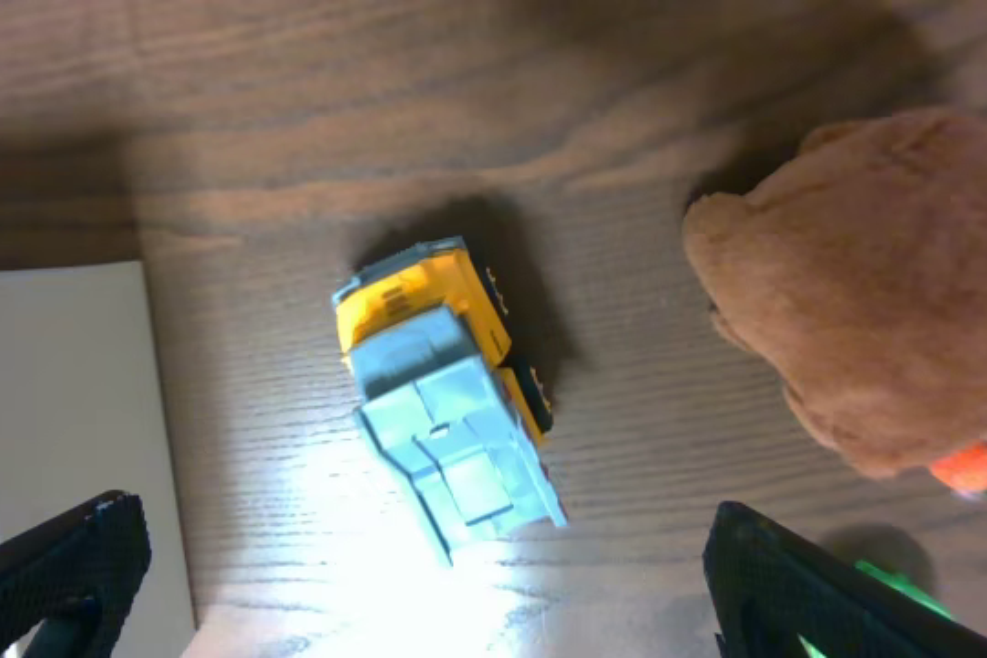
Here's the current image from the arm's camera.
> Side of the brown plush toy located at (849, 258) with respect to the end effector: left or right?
right
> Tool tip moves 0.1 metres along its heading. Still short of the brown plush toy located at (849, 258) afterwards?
no
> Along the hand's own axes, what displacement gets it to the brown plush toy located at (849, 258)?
0.119 metres to the right, then 0.021 metres up, then 0.085 metres forward
